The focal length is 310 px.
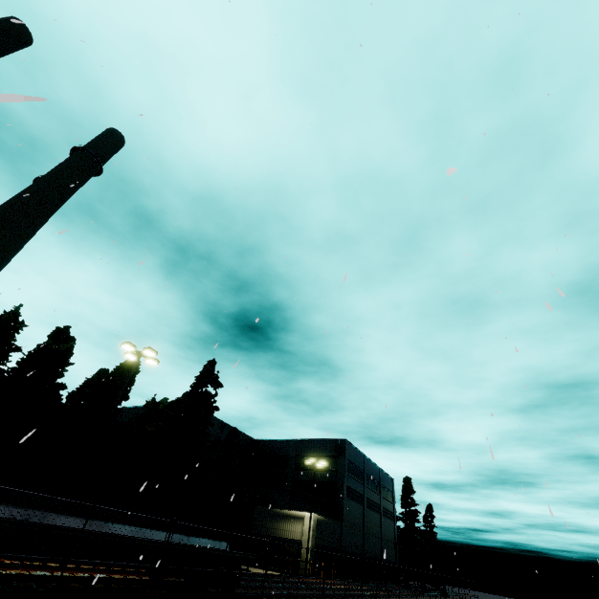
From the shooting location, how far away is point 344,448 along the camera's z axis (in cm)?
4289

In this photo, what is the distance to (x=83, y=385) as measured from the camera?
130 ft

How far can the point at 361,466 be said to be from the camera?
1851 inches

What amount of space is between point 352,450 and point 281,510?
49.6 ft

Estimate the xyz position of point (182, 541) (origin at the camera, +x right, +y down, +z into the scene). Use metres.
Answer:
(-3.99, 8.29, 10.28)

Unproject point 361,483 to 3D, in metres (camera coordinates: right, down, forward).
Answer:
(9.24, 27.90, 45.58)

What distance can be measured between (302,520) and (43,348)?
32.1 m

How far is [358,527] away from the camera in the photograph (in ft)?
136

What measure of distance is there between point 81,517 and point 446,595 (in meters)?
49.2

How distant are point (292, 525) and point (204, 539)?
1055 inches

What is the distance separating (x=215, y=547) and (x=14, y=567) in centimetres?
643

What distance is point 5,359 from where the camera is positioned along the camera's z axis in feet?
107

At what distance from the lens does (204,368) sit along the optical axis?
92.1 ft

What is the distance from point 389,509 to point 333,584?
34638mm

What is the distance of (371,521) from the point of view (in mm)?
45883

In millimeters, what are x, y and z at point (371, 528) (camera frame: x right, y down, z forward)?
(10783, 34524, 45343)

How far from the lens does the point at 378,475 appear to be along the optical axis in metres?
52.9

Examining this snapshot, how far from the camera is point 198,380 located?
88.1 feet
